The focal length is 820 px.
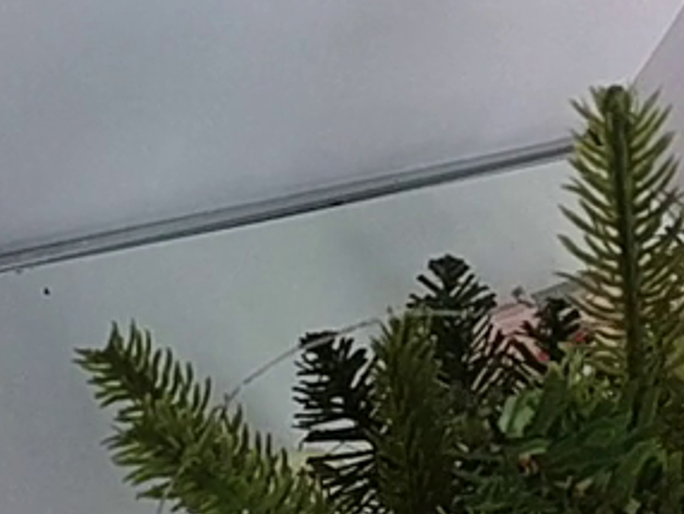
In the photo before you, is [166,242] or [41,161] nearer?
[41,161]

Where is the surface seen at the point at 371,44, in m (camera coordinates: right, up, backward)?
(0.022, 0.150, -0.563)

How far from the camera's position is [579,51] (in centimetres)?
72.9

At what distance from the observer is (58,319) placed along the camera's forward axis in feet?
1.619

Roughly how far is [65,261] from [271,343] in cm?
14.8

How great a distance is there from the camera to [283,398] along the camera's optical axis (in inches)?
20.35

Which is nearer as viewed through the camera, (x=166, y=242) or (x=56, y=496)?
(x=56, y=496)

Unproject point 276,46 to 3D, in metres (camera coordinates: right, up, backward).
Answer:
(-0.042, 0.136, -0.513)

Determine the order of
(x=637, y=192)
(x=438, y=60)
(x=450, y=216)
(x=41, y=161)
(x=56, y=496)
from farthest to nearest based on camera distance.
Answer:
(x=450, y=216) > (x=438, y=60) > (x=41, y=161) > (x=56, y=496) > (x=637, y=192)

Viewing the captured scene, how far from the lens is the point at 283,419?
1.666ft

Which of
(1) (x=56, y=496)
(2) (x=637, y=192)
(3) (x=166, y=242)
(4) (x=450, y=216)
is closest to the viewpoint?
(2) (x=637, y=192)

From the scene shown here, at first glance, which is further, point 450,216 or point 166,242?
point 450,216

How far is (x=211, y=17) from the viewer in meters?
0.463

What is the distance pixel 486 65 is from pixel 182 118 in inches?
11.02

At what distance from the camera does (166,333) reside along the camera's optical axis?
0.518 meters

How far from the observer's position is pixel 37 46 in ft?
1.339

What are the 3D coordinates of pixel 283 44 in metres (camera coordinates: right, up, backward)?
(-0.038, 0.138, -0.514)

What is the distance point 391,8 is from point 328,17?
0.172ft

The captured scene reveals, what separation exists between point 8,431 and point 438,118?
432mm

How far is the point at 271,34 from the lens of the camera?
500mm

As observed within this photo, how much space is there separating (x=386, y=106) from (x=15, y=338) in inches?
13.05

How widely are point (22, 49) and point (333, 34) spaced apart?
0.214 m

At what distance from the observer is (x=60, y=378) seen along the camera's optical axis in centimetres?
46.9
